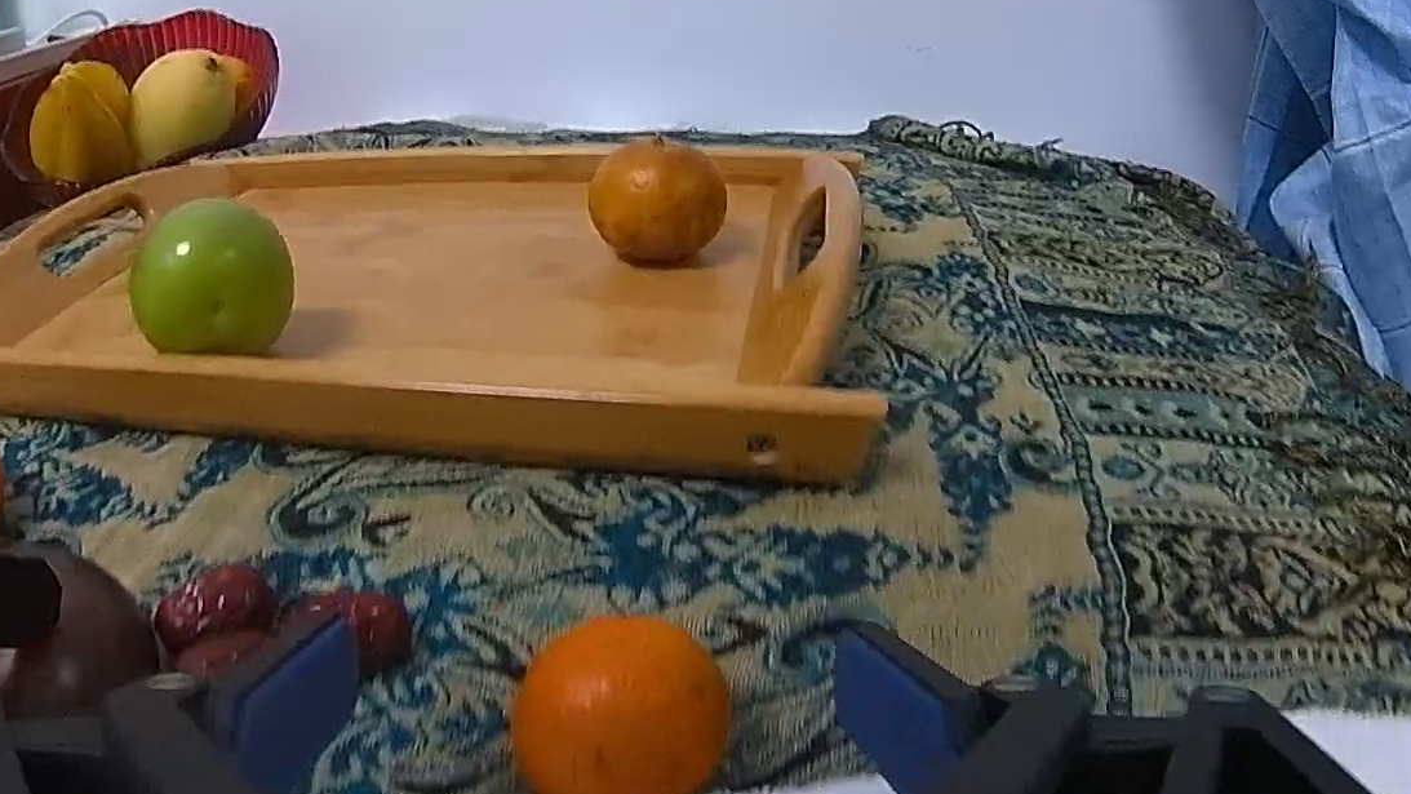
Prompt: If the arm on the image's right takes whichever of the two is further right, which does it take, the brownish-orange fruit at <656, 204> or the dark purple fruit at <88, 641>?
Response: the brownish-orange fruit

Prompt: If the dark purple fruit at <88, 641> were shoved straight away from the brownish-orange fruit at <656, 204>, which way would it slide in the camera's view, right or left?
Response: left

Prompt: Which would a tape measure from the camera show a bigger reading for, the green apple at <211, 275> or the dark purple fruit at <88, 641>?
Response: the green apple

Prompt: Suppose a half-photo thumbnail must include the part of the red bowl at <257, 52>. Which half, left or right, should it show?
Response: left

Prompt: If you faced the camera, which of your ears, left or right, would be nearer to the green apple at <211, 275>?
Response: right

